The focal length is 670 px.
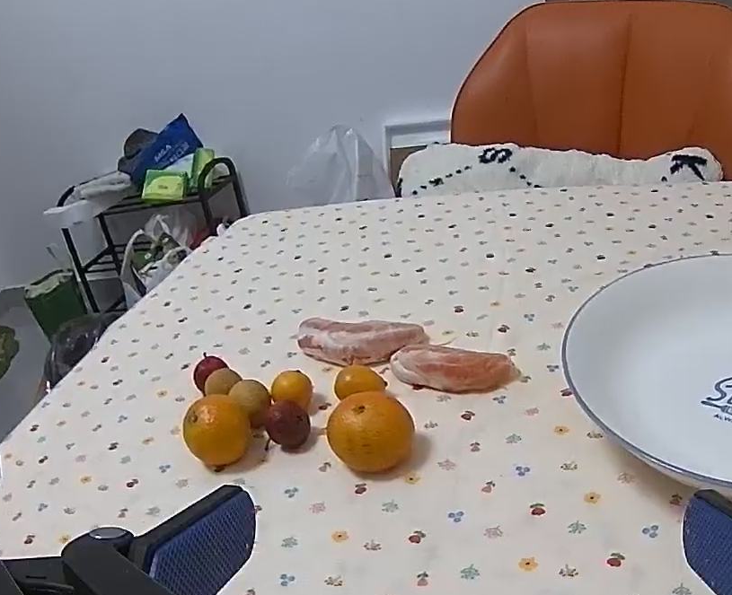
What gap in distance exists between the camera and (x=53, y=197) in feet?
7.820

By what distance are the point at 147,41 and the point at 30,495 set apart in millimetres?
1934

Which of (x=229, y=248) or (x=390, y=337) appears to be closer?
(x=390, y=337)

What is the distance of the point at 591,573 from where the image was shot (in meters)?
0.244

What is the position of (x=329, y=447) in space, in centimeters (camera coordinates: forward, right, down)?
(35.7, -2.1, 8.0)

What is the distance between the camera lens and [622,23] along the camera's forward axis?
866mm

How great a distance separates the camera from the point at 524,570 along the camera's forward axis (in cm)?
25.6

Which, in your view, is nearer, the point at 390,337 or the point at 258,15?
the point at 390,337

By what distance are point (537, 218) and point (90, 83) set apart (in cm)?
201.2

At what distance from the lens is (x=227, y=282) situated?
58.4cm

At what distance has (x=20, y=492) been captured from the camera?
0.374 metres

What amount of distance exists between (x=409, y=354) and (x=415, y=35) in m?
1.576

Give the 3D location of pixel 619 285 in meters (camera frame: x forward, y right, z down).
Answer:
(0.368, 0.145, -0.008)

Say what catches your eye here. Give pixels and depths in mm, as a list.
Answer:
- orange chair [613,91]: 888 mm

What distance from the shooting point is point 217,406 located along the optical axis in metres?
0.357

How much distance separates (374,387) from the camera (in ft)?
1.240

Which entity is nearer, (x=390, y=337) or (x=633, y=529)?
(x=633, y=529)

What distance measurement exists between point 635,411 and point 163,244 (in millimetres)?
1785
